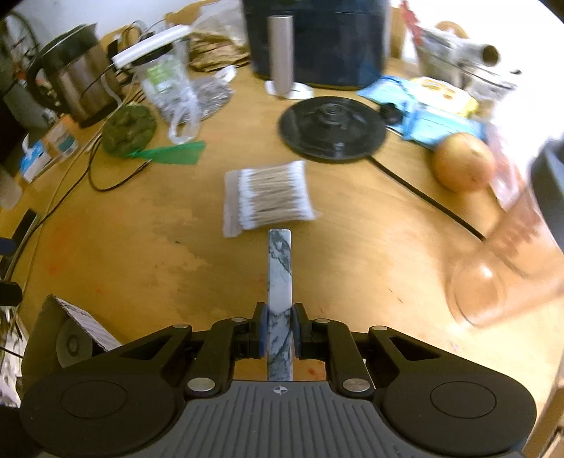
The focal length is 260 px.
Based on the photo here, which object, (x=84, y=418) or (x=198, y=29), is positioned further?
(x=198, y=29)

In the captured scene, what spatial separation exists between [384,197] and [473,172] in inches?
4.32

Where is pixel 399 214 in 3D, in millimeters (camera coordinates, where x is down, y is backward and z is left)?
(-35, -266, -130)

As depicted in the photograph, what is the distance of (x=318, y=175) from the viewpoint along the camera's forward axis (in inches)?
11.92

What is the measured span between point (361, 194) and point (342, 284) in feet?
0.357

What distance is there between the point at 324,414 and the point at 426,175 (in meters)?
0.320

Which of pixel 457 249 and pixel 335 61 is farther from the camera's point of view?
pixel 335 61

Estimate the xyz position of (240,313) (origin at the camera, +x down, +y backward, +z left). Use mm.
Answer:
(61, -236, 36)

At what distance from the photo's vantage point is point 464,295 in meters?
0.188

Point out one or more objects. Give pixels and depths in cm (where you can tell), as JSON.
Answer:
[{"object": "marbled grey-white bar", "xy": [279, 278], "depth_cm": 15.0}, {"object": "steel kettle", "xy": [77, 87]}]

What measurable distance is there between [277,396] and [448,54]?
46.0cm

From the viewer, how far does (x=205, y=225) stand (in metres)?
0.287

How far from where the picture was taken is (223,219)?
288 millimetres

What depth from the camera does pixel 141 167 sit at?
348 mm

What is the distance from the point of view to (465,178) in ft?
0.757

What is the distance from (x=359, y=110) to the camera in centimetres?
32.8

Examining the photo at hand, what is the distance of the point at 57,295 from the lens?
26.7 cm

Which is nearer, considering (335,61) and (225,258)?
(225,258)
